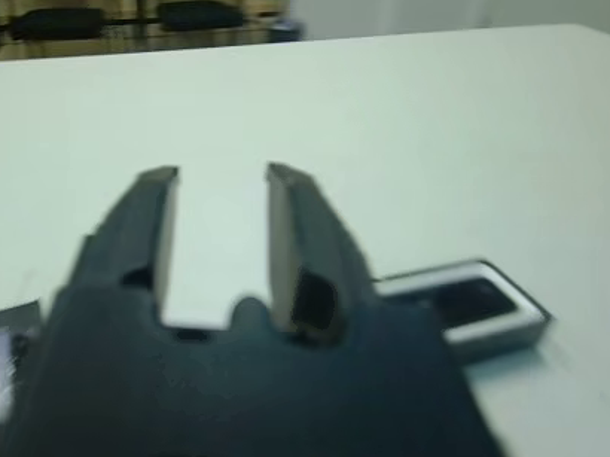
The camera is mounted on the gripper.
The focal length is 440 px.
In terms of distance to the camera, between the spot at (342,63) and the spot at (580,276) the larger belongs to the spot at (342,63).
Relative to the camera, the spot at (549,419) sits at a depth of 23 cm.
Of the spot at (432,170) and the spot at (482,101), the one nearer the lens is the spot at (432,170).
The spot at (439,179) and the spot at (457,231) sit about 8 cm from each other.
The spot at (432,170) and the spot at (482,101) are 20 cm apart.
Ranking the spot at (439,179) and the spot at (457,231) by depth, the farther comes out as the spot at (439,179).
